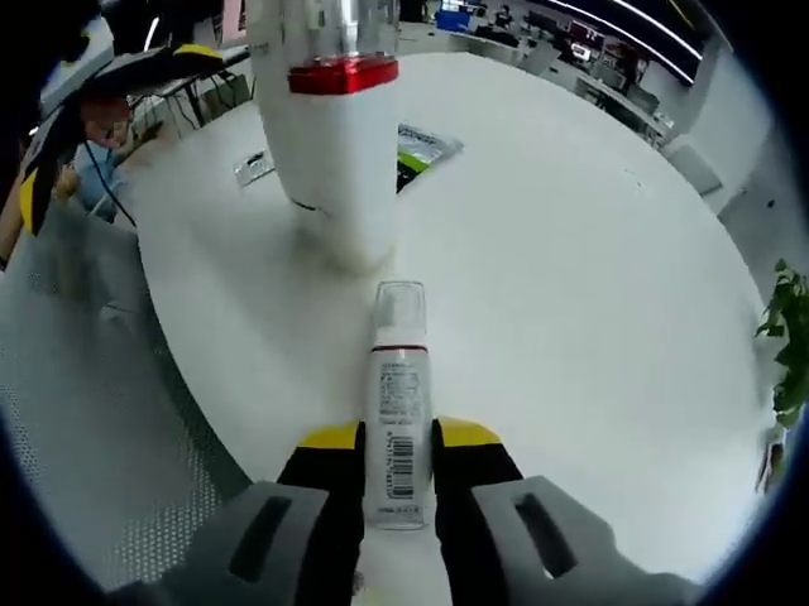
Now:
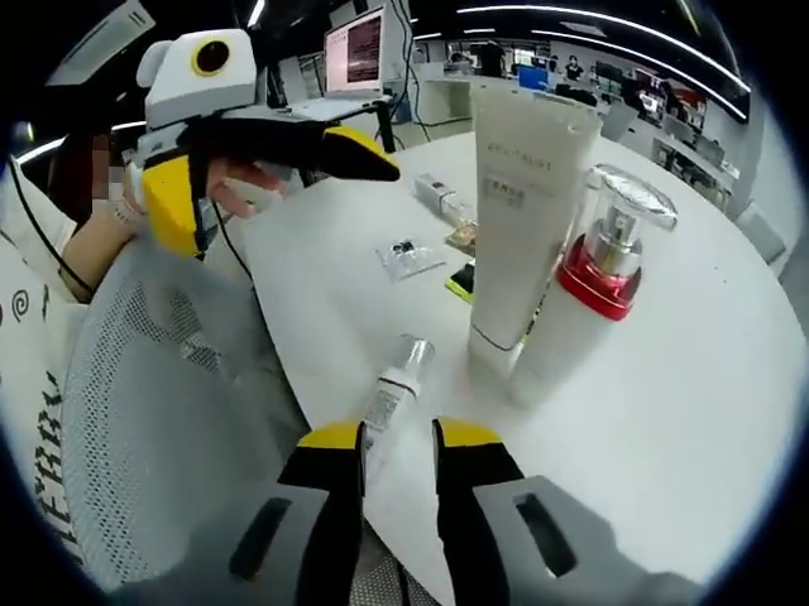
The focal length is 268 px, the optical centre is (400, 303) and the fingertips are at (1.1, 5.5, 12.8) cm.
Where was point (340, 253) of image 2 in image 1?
[204, 177]
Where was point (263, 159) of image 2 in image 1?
[130, 92]
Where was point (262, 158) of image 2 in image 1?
[129, 91]
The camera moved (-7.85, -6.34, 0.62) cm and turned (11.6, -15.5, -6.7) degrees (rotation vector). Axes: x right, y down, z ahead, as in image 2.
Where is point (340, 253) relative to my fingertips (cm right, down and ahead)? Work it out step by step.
In image 1: (204, 177)
Lens distortion: too large to triangulate
Estimated depth ≈ 32.3 cm
Right of the camera ≈ -7.4 cm
Down from the camera ≈ -6.2 cm
From the fingertips = (right, down, depth) − fingertips = (-7.4, -6.2, 32.3) − (1.1, 5.5, 12.8) = (-8.5, -11.7, 19.5) cm
Between the fingers? no
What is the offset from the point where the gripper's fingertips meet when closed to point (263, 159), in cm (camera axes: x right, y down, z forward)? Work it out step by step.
In image 1: (130, 92)
Lens distortion: too large to triangulate
Estimated depth ≈ 13.7 cm
Right of the camera ≈ -8.8 cm
Down from the camera ≈ -9.2 cm
From the fingertips = (right, down, depth) − fingertips = (-8.8, -9.2, 13.7) − (1.1, 5.5, 12.8) = (-9.9, -14.7, 0.9) cm
Between the fingers? no
